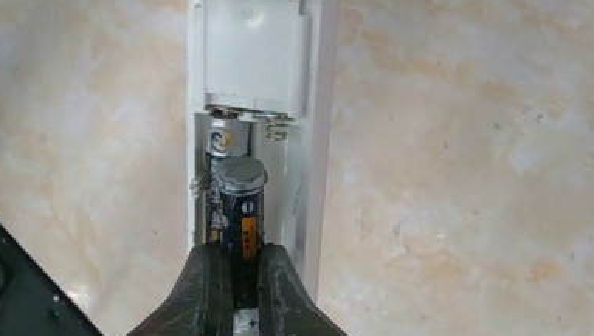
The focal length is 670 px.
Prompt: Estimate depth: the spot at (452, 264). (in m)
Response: 0.342 metres

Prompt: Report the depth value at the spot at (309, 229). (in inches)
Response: 6.0 inches

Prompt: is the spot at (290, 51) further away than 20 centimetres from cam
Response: No

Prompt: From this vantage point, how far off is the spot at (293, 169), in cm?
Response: 14.6 centimetres

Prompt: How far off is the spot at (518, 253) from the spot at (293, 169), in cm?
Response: 21.7 centimetres

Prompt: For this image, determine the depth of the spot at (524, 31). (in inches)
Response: 12.7 inches

